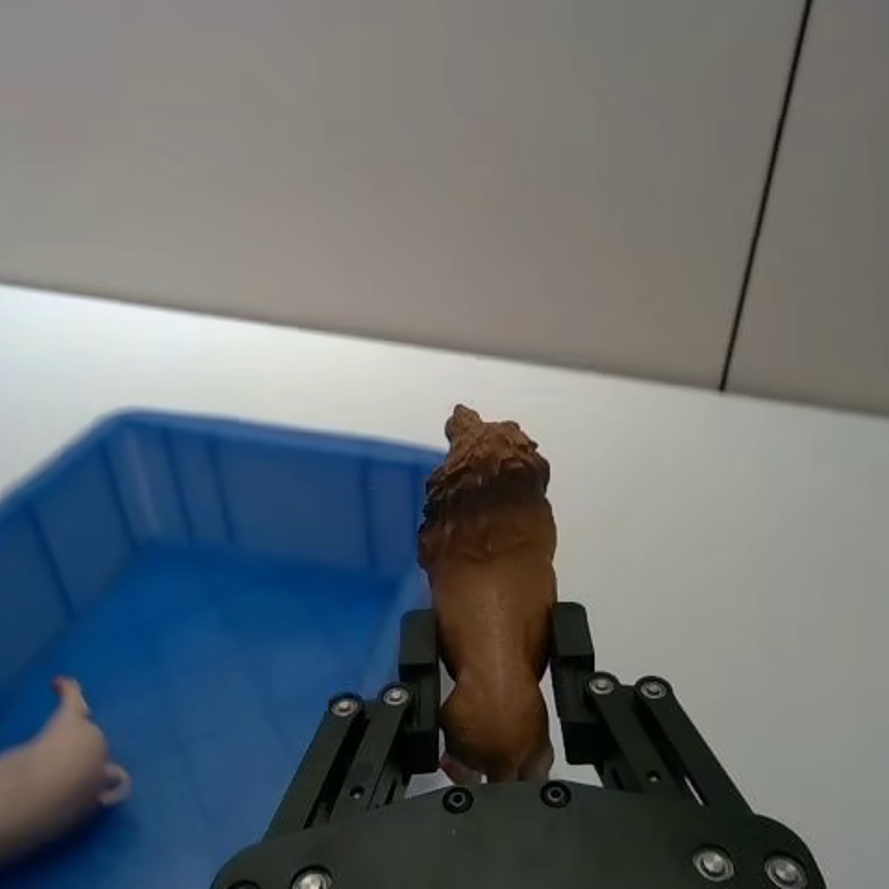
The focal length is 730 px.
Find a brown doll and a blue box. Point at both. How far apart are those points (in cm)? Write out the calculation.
Brown doll: at (486, 536), depth ≈ 16.7 cm
Blue box: at (219, 573), depth ≈ 34.9 cm
Gap across the image ≈ 13.1 cm
Depth gap = 34.9 − 16.7 = 18.2 cm
Total distance = √(gap across the image² + depth gap²) = √(13.1² + 18.2²) = 22.4 cm
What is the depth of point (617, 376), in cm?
54.7
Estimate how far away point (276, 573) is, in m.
0.351
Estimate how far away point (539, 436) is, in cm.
47.0
